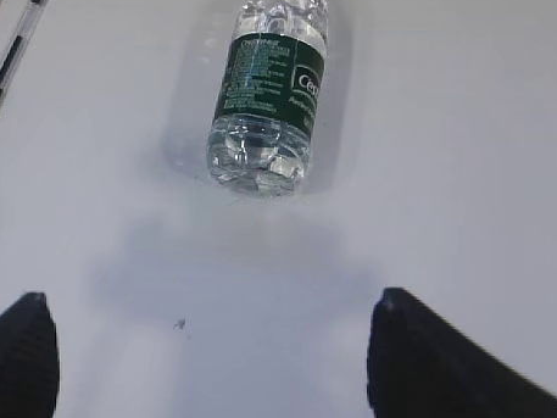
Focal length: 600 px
left/right distance from the fingertips to the bottle near (x=267, y=102)
[mm] Reply in plain English.
Maybe 37 mm right.
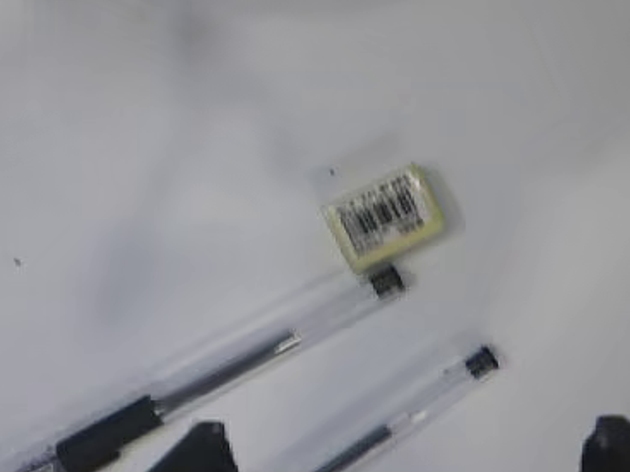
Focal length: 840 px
left/right distance from the fingertips to the pen near (x=89, y=450)
[mm] Reply in plain English.
Maybe 91 mm left.
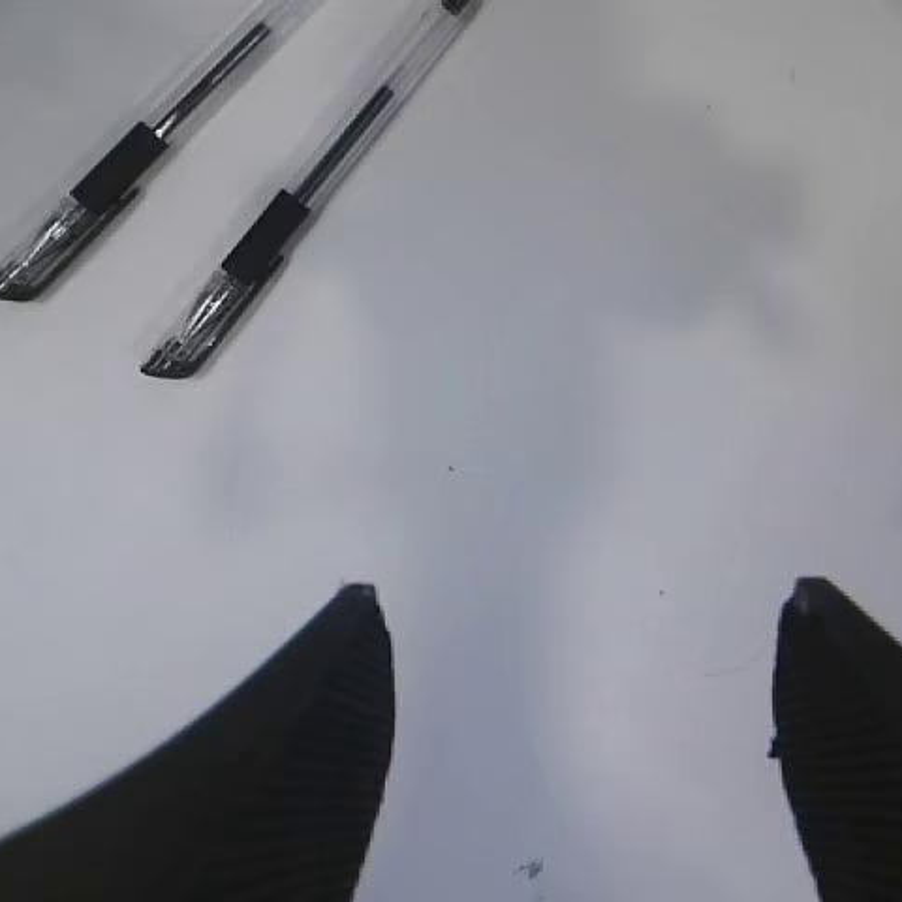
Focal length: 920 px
left/right distance from the fingertips to the pen near (x=232, y=290)
[mm] Reply in plain English.
Maybe 100 mm left.
